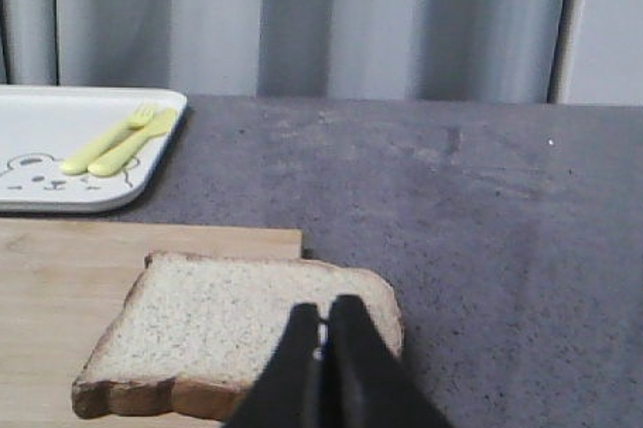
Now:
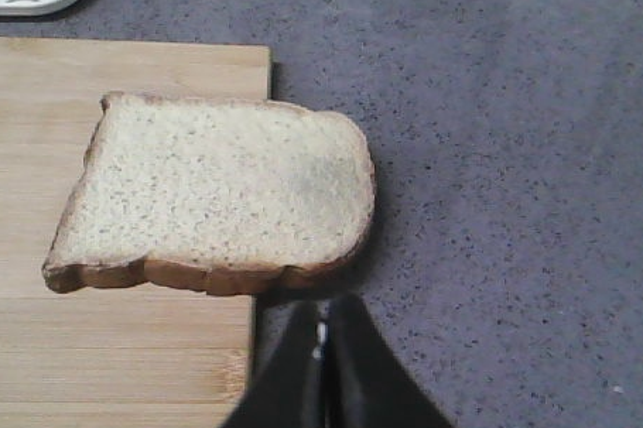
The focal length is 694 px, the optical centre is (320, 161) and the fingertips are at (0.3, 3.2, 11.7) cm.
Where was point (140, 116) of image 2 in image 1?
[180, 269]
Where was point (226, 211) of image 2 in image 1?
[257, 343]
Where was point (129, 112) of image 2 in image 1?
[170, 266]
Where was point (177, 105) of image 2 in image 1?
[215, 261]
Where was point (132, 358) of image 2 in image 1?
out of view
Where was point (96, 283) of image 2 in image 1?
[122, 408]
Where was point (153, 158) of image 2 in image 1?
[189, 300]
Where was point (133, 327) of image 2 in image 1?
out of view
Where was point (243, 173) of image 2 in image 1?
[275, 313]
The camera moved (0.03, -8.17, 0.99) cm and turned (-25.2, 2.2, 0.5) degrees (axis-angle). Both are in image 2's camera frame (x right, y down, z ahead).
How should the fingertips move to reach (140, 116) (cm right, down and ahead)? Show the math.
Match in image 1: (180, 269)
Lens distortion: small
Corrected for the turn = (180, 269) rotated by (25.2, -2.2, -0.5) degrees = (147, -42)
Parallax in y = -42 - 116 = -158 px
Pixels from centre = -42 - 161 = -203 px
Depth = (focal length × move down - pixels from centre × move ahead) / parallax = (694 × (-8.17) - (-203) × 0.99) / (-158) = (-5669.98 - (-200.97)) / (-158) = -5469.01 / (-158) = 34.6 cm
Right of the camera = (x - centre x) × depth / focal length = (140 - 320) × 34.6 / 694 = -9.0 cm
Down from the camera = (y - centre y) × depth / focal length = (116 - 161) × 34.6 / 694 = -2.2 cm
Offset = (right, down, depth) - fingertips = (-9.0, -2.2, 34.6) - (0.3, 3.2, 11.7) = (-9.3, -5.4, 22.9) cm
Between the fingers? no
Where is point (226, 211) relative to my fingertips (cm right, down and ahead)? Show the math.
Match in image 1: (257, 343)
Lens distortion: small
Corrected for the turn = (257, 343) rotated by (25.2, -2.2, -0.5) degrees = (231, 33)
Parallax in y = 33 - 211 = -178 px
Pixels from centre = 33 - 161 = -128 px
Depth = (focal length × move down - pixels from centre × move ahead) / parallax = (694 × (-8.17) - (-128) × 0.99) / (-178) = (-5669.98 - (-126.72)) / (-178) = -5543.26 / (-178) = 31.1 cm
Right of the camera = (x - centre x) × depth / focal length = (226 - 320) × 31.1 / 694 = -4.2 cm
Down from the camera = (y - centre y) × depth / focal length = (211 - 161) × 31.1 / 694 = 2.2 cm
Offset = (right, down, depth) - fingertips = (-4.2, 2.2, 31.1) - (0.3, 3.2, 11.7) = (-4.5, -1.0, 19.4) cm
Between the fingers? no
